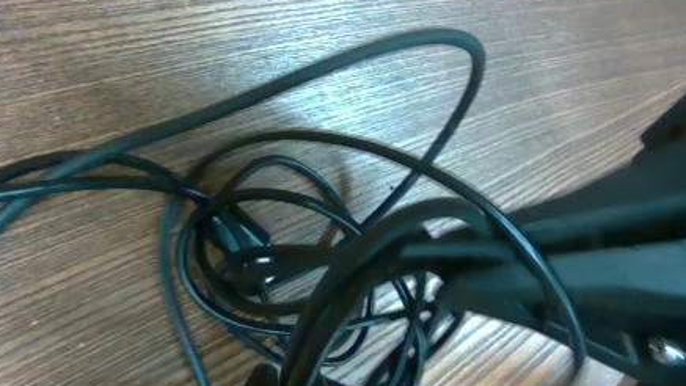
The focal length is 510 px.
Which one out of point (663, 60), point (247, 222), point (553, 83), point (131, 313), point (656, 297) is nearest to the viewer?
point (656, 297)

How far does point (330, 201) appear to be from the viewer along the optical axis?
20.1cm

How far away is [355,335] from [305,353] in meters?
0.126

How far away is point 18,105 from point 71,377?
7.8 cm

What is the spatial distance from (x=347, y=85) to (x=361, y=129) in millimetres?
19

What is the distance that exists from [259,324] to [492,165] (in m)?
0.162

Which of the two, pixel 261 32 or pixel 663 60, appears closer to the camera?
pixel 261 32

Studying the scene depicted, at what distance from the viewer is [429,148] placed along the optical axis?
0.239 metres

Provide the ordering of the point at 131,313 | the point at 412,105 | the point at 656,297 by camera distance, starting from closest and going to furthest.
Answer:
1. the point at 656,297
2. the point at 131,313
3. the point at 412,105

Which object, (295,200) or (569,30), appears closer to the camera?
(295,200)

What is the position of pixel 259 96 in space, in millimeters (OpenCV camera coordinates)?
(-29, -34, 177)

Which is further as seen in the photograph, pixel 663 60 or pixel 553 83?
pixel 663 60

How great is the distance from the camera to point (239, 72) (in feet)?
0.561

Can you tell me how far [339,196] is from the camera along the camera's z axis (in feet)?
0.671

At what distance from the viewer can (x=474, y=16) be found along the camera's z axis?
257 millimetres

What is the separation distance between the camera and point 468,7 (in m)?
0.253

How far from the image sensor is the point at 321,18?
0.193 meters

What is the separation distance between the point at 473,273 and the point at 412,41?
0.133 meters

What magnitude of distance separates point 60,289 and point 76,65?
0.207 feet

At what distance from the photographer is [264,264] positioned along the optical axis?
0.516 feet

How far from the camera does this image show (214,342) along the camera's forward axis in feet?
0.556

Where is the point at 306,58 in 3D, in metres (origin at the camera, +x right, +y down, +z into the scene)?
(-0.014, -0.049, 0.190)

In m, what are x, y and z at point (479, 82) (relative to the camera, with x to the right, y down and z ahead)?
(0.067, -0.055, 0.262)
